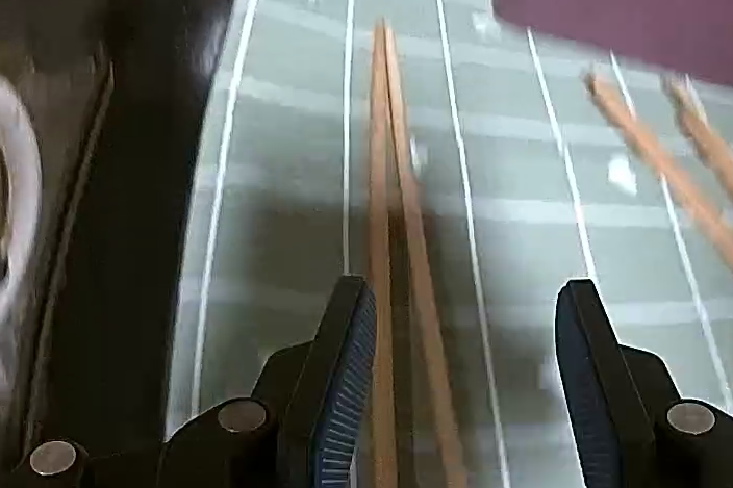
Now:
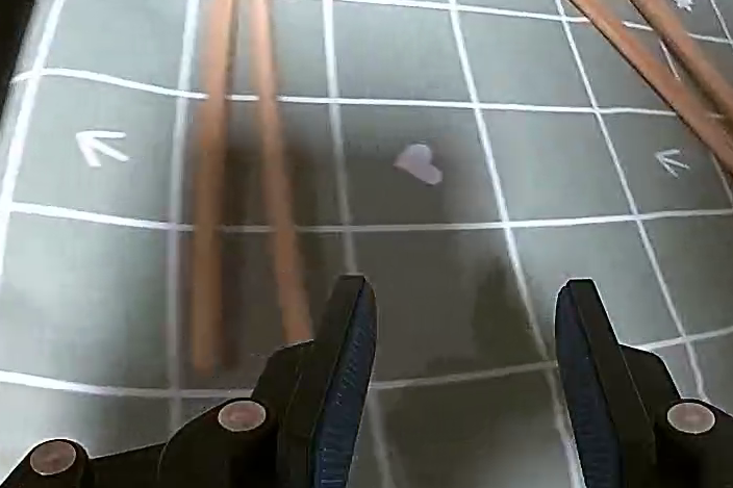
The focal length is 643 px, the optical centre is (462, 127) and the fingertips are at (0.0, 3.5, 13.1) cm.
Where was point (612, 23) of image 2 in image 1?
[714, 219]
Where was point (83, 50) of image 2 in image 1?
[244, 258]
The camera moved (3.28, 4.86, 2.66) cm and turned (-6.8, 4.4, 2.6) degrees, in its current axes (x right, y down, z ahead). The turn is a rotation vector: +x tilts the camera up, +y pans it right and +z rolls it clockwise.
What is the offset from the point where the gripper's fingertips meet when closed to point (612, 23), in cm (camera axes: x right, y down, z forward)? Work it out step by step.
Match in image 1: (714, 219)
Lens distortion: too large to triangulate
Depth ≈ 26.6 cm
Right of the camera ≈ 6.4 cm
Down from the camera ≈ -4.4 cm
Offset = (right, down, depth) − fingertips = (6.4, -4.4, 26.6) − (0.0, 3.5, 13.1) = (6.4, -7.9, 13.5) cm
Between the fingers? no
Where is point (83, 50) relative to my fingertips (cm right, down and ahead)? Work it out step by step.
Match in image 1: (244, 258)
Lens distortion: too large to triangulate
Depth ≈ 17.8 cm
Right of the camera ≈ -12.0 cm
Down from the camera ≈ -2.4 cm
Offset = (right, down, depth) − fingertips = (-12.0, -2.4, 17.8) − (0.0, 3.5, 13.1) = (-12.0, -5.9, 4.7) cm
Between the fingers? no
